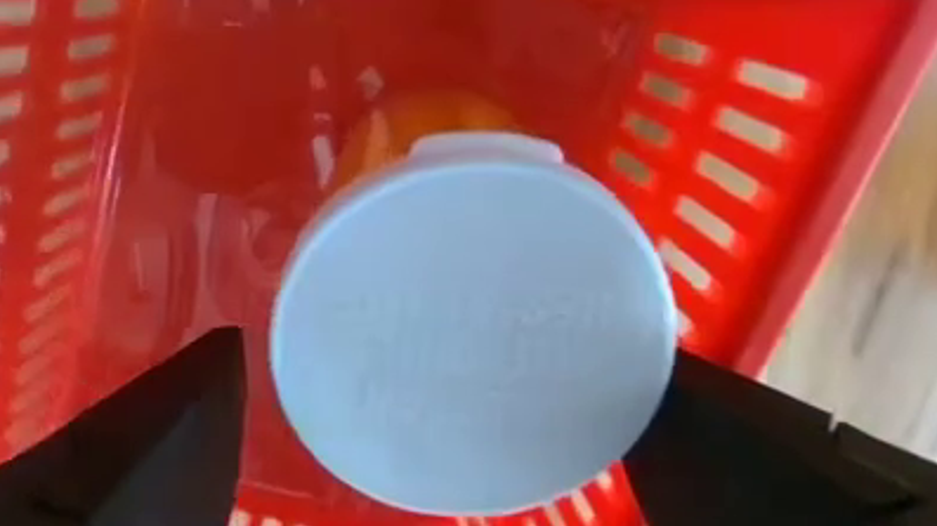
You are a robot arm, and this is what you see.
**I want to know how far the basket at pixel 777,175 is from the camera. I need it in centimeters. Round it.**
approximately 10 centimetres

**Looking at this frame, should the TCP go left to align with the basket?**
no

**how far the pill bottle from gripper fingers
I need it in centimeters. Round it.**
approximately 3 centimetres

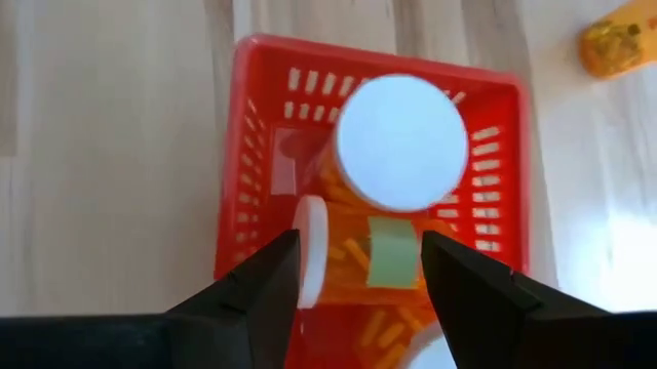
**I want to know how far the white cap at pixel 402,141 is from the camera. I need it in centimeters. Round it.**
approximately 11 centimetres

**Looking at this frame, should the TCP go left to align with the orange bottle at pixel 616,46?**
no

